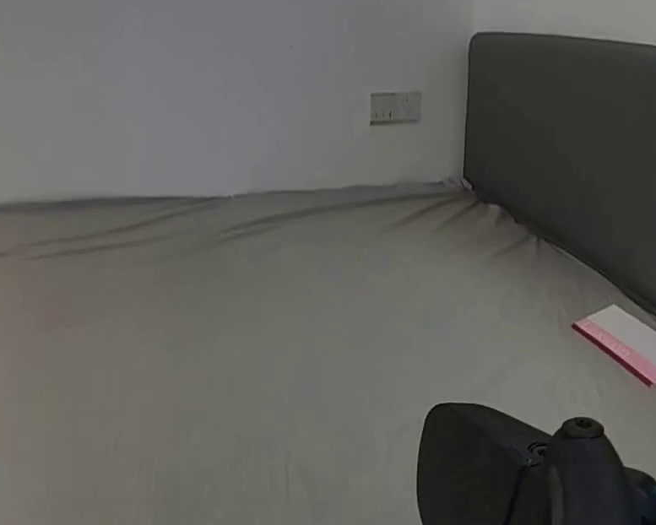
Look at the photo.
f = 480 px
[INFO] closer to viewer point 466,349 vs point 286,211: Point 466,349.
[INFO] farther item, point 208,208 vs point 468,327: Point 208,208.
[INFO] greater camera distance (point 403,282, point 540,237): Point 540,237.
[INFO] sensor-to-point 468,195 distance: 1.49 m.
